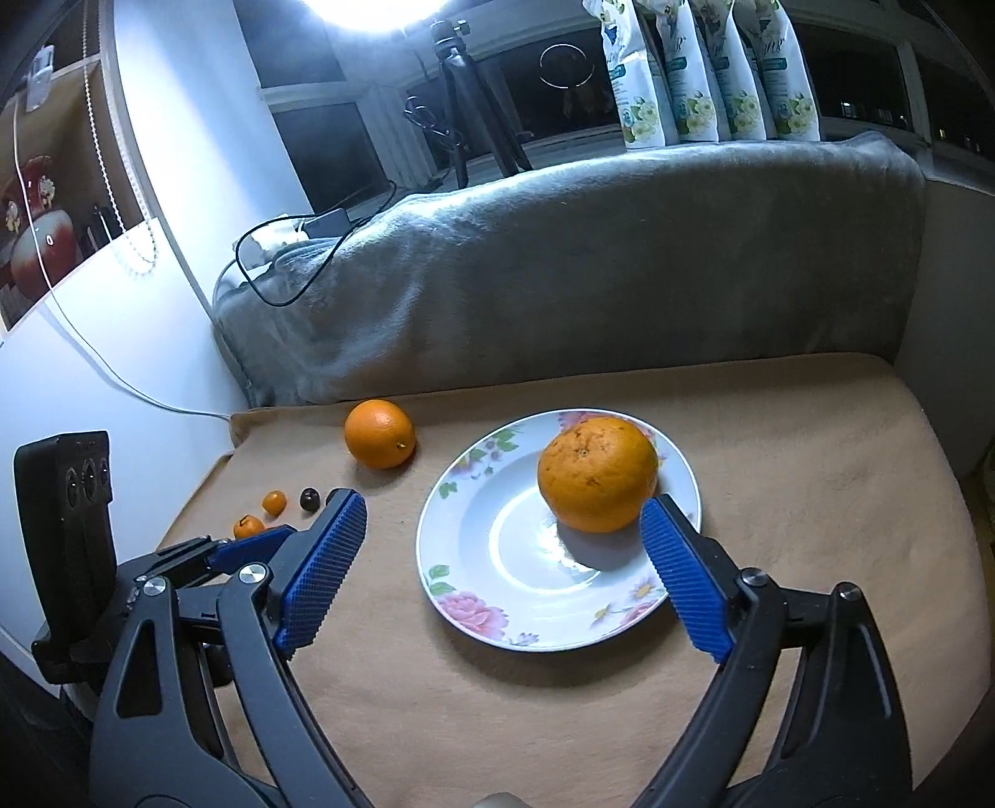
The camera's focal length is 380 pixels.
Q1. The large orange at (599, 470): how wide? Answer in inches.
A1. ~2.7 in

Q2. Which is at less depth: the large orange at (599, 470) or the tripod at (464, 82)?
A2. the large orange

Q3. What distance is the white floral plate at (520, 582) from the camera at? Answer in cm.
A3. ~21.9 cm

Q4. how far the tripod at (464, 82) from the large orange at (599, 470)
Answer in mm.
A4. ~379 mm

